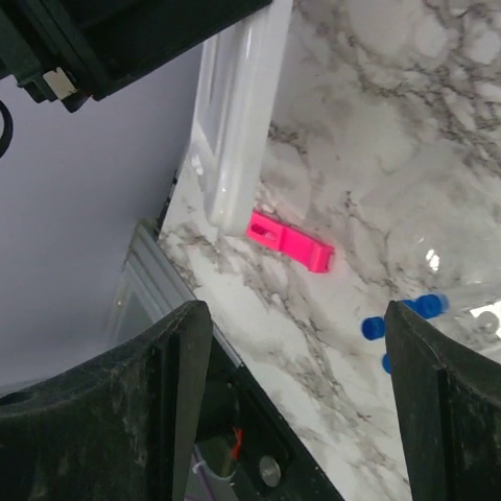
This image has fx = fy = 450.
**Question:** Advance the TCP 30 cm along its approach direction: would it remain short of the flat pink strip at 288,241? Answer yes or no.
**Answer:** no

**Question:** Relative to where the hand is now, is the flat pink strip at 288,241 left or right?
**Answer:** Going by the photo, left.

